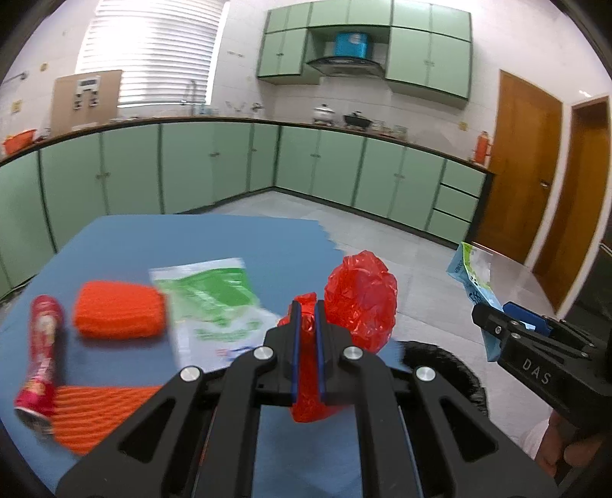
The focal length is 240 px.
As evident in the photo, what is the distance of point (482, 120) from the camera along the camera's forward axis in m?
1.662

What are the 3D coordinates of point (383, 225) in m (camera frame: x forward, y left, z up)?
(2.079, -0.688, 0.244)

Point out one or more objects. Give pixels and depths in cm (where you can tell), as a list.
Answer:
- red plastic bag [360,299]: 11.5 cm
- green-white pouch [214,303]: 23.3 cm
- red can [42,356]

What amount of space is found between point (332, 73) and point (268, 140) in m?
1.185

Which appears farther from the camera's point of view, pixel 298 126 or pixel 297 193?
pixel 297 193

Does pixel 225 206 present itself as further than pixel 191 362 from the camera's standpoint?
Yes

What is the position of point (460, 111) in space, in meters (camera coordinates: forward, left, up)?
(1.753, -1.589, 1.463)

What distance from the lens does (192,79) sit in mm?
1608

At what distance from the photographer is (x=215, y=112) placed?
2009 mm

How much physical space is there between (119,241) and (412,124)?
2.637m

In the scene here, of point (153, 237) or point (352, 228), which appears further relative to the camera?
point (352, 228)

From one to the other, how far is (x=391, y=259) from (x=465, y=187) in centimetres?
96.8

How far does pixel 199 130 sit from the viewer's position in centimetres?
144.8

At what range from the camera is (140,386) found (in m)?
0.139

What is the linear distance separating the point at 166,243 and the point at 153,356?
0.751 ft

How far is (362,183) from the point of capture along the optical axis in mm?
2075

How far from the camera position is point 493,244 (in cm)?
204.4

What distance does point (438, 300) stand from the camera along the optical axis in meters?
1.169
